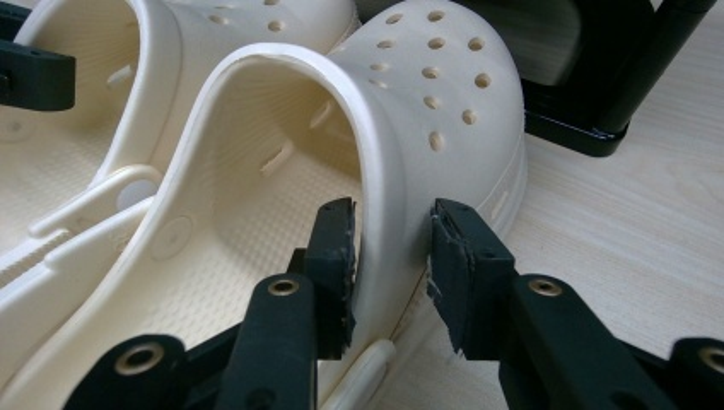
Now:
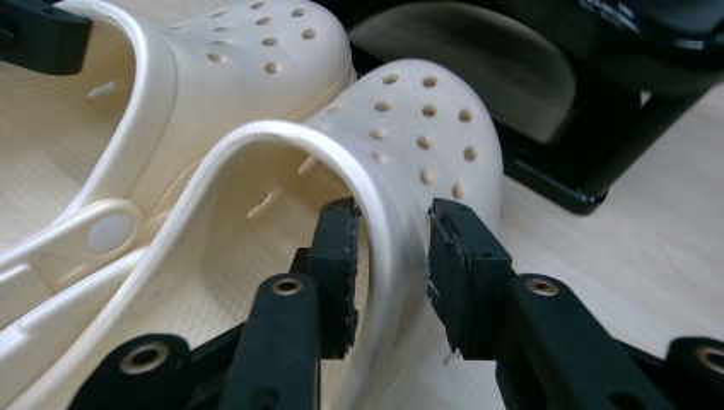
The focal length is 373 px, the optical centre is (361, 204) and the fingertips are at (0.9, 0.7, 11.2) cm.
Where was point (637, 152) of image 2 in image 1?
[655, 73]
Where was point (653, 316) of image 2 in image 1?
[697, 254]
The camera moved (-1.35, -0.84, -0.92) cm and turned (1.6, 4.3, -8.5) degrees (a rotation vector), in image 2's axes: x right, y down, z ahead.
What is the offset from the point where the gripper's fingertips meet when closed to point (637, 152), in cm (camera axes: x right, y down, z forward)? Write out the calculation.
Match in image 1: (655, 73)
Lens distortion: small
With the camera's turn undone = (655, 73) rotated by (-1.6, -4.3, 8.5) degrees = (624, 131)
Shift in y = 131 − 152 = -21 px
Pixels from centre = 131 − 204 = -73 px
Depth = (focal length × move down − pixels from centre × move ahead) / shift = (373 × (-0.84) − (-73) × (-0.92)) / (-21) = (-313.32 − 67.16) / (-21) = -380.48 / (-21) = 18.1 cm
Right of the camera ≈ 13.6 cm
Down from the camera ≈ -2.5 cm
Offset = (right, down, depth) − fingertips = (13.6, -2.5, 18.1) − (0.9, 0.7, 11.2) = (12.7, -3.2, 6.9) cm
Would the fingertips close on that exact spot? no
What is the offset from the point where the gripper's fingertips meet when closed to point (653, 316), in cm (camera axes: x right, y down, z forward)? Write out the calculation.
Match in image 1: (697, 254)
Lens distortion: small
With the camera's turn undone = (697, 254) rotated by (-1.6, -4.3, 8.5) degrees = (640, 306)
Shift in x = 640 − 653 = -13 px
Pixels from centre = 640 − 361 = 279 px
Depth = (focal length × move right − pixels from centre × move ahead) / shift = (373 × (-1.35) − 279 × (-0.92)) / (-13) = (-503.55 − (-256.68)) / (-13) = -246.87 / (-13) = 19.0 cm
Right of the camera ≈ 15.1 cm
Down from the camera ≈ 5.8 cm
Offset = (right, down, depth) − fingertips = (15.1, 5.8, 19.0) − (0.9, 0.7, 11.2) = (14.2, 5.1, 7.8) cm
Would the fingertips close on that exact spot? no
